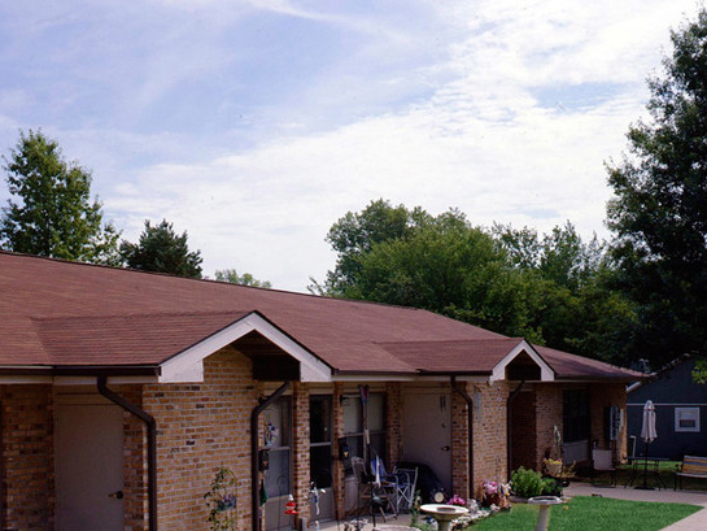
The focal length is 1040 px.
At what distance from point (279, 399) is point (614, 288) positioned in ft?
55.0

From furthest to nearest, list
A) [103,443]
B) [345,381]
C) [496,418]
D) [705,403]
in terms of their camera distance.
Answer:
[705,403], [496,418], [345,381], [103,443]

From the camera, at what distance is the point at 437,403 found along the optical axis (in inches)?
799

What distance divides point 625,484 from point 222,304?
42.9 feet

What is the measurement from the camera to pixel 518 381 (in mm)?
22931

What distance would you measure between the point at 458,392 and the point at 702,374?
1843 cm

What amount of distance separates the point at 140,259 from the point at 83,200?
4906mm

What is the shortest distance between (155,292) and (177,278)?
2863 millimetres

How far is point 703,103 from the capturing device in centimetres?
2891

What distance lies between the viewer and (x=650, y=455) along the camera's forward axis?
42432mm

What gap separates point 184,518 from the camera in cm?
1214

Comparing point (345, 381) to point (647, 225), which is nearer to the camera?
point (345, 381)

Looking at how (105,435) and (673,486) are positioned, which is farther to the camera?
(673,486)

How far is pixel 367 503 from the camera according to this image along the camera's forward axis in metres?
19.0

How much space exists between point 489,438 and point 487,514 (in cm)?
189

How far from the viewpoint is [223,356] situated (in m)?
13.1

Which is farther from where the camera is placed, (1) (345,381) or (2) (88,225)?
(2) (88,225)

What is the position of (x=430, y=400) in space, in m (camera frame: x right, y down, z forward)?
(1.46, 2.63, 20.38)

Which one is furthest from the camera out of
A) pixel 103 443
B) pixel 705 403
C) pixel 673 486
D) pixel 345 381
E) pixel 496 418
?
pixel 705 403

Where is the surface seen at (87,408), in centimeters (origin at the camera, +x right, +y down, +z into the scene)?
(-312, 168, 1195)

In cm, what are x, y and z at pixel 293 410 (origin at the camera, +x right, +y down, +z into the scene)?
(-91, 221, 1571)

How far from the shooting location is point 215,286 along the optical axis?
71.8ft

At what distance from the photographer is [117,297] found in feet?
54.2
